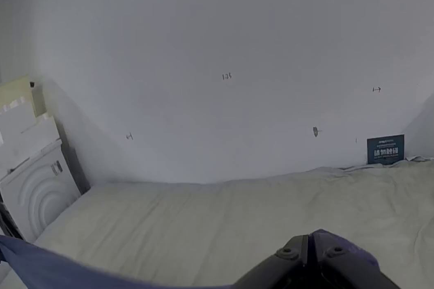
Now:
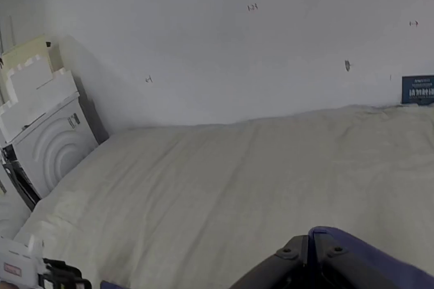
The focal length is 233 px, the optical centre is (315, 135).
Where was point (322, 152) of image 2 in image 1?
[293, 218]
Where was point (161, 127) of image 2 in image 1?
[141, 182]
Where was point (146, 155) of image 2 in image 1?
[130, 212]
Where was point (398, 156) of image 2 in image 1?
[361, 220]
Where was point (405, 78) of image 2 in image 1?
[369, 140]
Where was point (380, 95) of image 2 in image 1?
[346, 158]
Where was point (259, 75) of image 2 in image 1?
[234, 140]
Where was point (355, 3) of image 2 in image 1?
[322, 74]
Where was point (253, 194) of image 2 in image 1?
[233, 259]
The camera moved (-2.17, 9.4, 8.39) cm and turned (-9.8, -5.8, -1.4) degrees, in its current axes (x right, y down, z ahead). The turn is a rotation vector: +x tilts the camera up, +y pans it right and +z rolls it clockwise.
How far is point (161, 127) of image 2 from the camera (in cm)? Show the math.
In image 1: (141, 182)
Lens distortion: too large to triangulate
Estimated depth ≈ 110.9 cm
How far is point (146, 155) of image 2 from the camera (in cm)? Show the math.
In image 1: (130, 212)
Lens distortion: too large to triangulate
Estimated depth ≈ 82.8 cm
